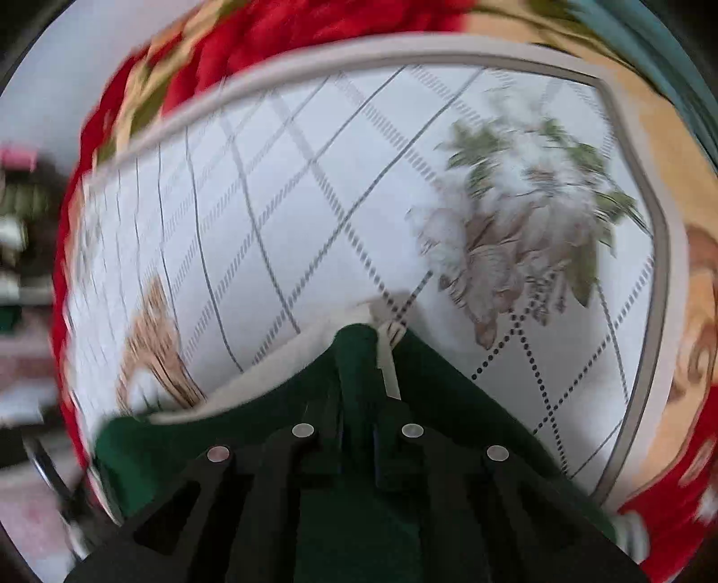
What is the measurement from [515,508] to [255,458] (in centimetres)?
6.9

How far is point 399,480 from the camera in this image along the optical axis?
61 mm

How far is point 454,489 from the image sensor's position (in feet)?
0.169

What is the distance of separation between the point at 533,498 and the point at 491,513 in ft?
0.041

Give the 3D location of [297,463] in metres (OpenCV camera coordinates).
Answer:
(-0.017, 0.044, 0.065)

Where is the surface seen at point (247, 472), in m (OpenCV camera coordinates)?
(-0.030, 0.046, 0.060)

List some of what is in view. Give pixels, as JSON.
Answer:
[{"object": "pale strip", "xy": [387, 363]}]

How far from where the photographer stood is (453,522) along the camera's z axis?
0.136ft

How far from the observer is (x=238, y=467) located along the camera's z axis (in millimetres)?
62

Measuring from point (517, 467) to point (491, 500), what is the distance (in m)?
0.014

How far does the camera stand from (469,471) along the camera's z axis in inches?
2.30

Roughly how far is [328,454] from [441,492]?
0.034 meters

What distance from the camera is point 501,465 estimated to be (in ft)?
0.188

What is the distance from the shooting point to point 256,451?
68 millimetres

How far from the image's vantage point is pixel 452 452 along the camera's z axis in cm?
6.6
